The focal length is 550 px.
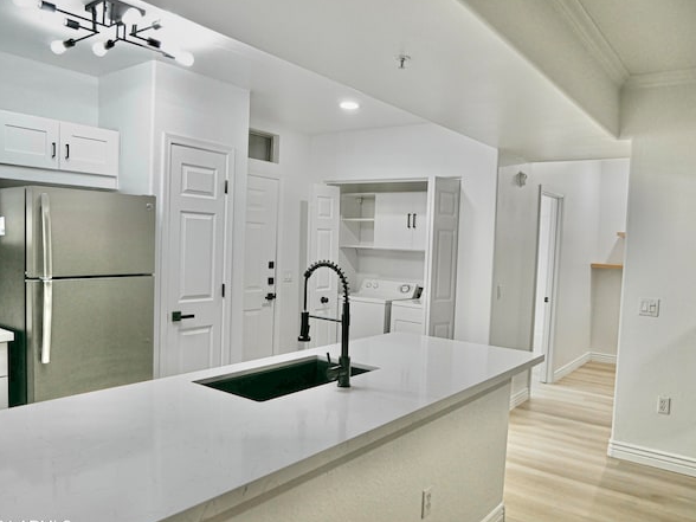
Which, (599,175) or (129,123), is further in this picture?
(599,175)

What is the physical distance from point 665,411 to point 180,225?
347 cm

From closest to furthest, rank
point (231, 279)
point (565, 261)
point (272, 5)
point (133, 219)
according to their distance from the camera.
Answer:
point (272, 5) → point (133, 219) → point (231, 279) → point (565, 261)

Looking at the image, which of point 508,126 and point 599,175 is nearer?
point 508,126

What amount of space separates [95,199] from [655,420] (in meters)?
3.81

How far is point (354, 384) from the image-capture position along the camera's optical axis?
6.78 ft

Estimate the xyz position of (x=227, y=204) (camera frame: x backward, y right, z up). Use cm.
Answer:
(-412, -89, 42)

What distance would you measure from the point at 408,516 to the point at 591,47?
103 inches

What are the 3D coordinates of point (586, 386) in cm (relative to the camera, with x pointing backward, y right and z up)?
(-569, 248, -130)

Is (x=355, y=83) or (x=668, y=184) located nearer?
(x=355, y=83)

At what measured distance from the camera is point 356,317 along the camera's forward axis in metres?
5.41

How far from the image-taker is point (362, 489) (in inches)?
70.2

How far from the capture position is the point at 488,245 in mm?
4683

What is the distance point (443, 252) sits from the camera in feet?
15.5

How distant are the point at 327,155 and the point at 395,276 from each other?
146 cm

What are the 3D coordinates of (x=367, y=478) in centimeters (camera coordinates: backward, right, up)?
(-180, 6, -72)

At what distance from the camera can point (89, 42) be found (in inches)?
132

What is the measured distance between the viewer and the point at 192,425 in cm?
156

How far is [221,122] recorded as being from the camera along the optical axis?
4042 mm

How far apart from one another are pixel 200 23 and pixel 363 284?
167 inches

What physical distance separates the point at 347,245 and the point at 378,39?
3858 mm

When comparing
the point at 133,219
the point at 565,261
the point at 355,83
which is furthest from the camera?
the point at 565,261

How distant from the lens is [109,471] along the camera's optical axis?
125cm
